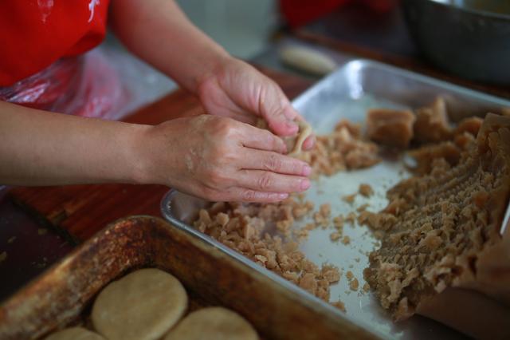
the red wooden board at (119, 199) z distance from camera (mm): 739
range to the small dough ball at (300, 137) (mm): 722
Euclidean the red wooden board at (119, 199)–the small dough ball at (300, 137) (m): 0.198
